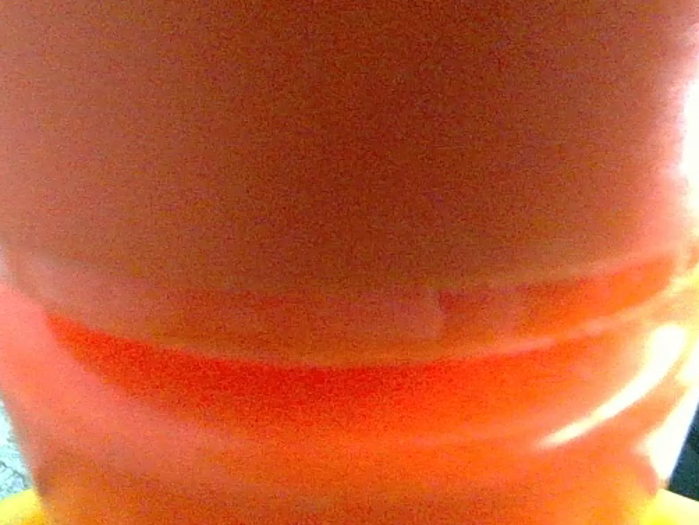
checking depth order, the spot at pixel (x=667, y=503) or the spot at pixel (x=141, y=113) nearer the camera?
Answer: the spot at pixel (x=141, y=113)
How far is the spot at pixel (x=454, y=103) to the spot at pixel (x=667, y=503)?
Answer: around 59mm
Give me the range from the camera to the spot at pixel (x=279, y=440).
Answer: around 51mm
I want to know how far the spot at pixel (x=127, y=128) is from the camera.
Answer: around 46mm
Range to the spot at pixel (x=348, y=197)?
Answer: around 48mm
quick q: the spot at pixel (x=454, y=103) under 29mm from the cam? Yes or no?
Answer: no
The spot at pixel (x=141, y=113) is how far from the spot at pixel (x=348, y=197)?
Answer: around 19mm
